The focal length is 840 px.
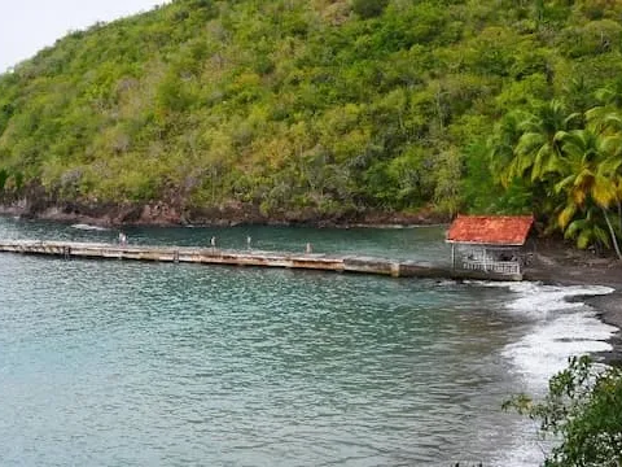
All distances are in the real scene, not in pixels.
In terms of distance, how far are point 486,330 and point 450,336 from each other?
1.31 m

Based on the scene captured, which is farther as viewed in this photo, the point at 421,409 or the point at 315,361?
the point at 315,361

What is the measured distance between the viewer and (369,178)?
2229 inches

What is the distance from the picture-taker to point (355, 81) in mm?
65644

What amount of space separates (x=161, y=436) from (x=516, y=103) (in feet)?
142

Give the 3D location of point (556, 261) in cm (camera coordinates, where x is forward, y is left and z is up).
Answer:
(3710, -1044, -119)

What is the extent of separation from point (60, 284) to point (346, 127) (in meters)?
30.0

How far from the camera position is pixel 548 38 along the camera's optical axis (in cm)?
6446

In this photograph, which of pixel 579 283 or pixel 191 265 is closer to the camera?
pixel 579 283

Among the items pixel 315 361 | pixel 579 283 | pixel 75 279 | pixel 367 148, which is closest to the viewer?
pixel 315 361

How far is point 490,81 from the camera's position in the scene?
201ft

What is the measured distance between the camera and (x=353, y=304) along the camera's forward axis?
31411 mm

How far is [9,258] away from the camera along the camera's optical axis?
153ft

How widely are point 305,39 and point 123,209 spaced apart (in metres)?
25.5

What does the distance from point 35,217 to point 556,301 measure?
5015 cm

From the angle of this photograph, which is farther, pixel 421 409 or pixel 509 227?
pixel 509 227

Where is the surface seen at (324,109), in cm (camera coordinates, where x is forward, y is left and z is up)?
(6486, -100, 948)

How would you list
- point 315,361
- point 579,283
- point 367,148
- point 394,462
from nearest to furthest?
point 394,462
point 315,361
point 579,283
point 367,148

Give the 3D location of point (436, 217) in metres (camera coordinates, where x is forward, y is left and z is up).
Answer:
(53.65, -7.77, 1.02)

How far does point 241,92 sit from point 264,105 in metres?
4.34

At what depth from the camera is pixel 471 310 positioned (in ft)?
96.3

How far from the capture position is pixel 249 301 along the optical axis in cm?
3264

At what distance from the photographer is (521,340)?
24950 mm
